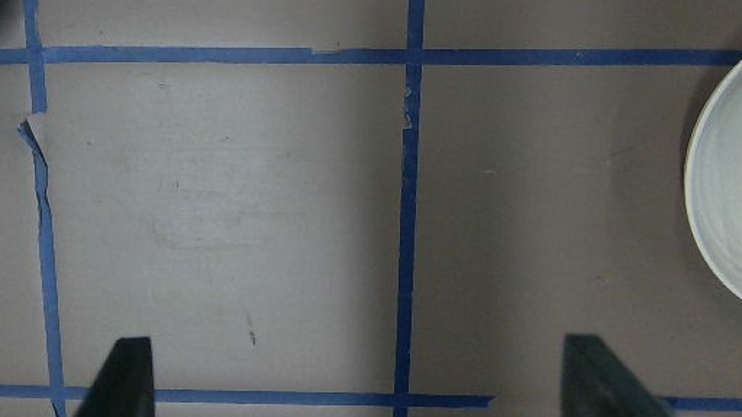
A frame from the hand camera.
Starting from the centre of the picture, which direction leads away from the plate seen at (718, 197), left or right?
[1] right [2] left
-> [2]
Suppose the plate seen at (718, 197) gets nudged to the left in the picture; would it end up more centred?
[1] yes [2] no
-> [1]
